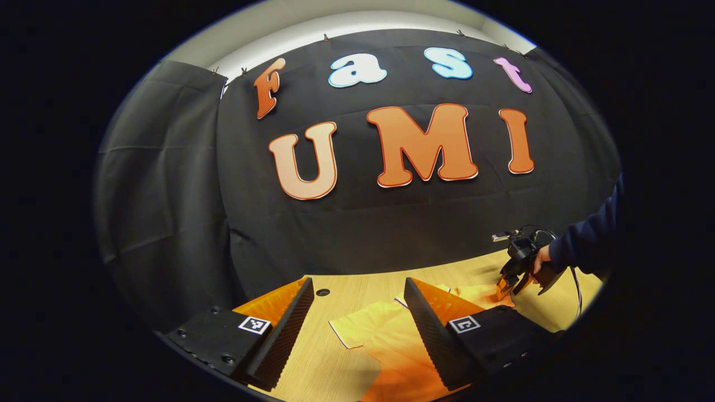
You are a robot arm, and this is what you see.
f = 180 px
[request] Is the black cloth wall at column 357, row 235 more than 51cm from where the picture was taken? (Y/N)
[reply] Y.
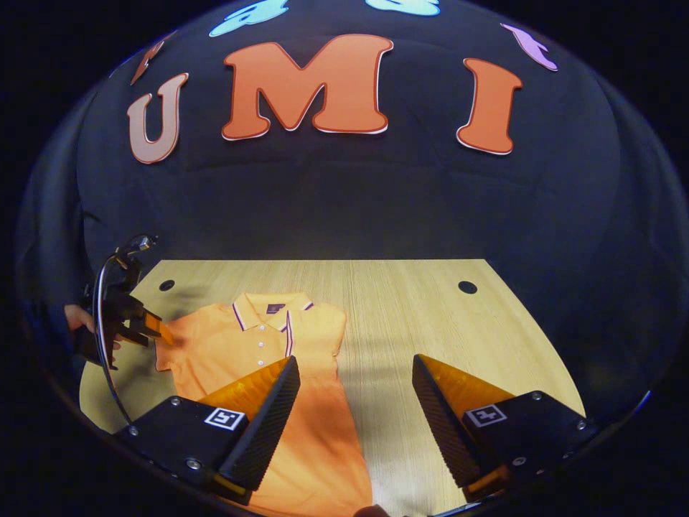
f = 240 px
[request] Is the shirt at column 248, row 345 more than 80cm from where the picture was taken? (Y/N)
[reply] N.
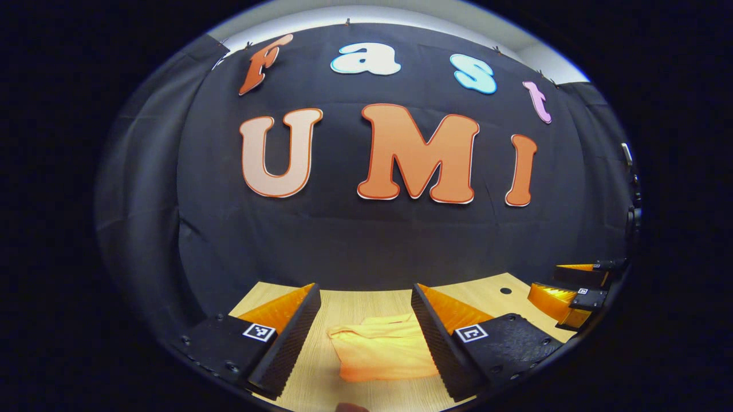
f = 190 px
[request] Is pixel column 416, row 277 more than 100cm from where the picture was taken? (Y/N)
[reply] N.
